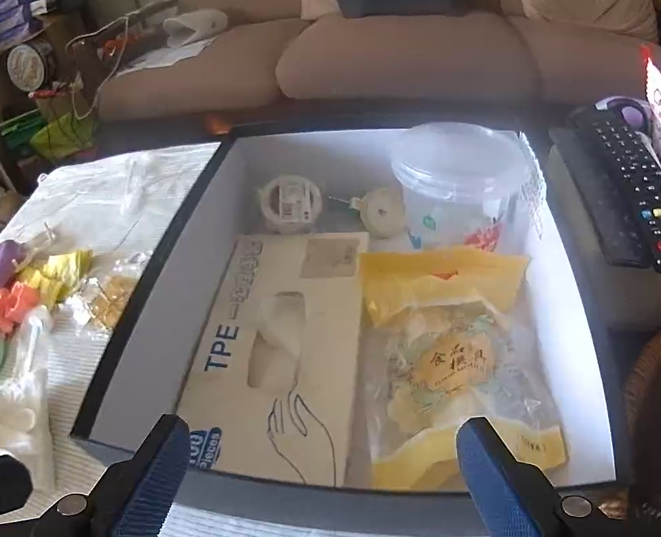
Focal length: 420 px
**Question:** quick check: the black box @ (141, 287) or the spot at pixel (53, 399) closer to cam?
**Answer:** The black box @ (141, 287) sits closer.

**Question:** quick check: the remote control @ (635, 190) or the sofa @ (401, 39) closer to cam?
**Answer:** The remote control sits closer.

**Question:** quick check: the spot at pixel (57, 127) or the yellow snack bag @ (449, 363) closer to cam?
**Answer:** The yellow snack bag @ (449, 363) sits closer.

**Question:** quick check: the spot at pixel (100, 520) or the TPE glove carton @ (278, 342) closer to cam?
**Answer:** The spot at pixel (100, 520) sits closer.

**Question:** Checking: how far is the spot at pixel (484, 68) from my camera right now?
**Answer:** About 87.8 cm.

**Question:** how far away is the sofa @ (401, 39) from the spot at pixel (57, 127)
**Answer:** Just about 118.3 cm.

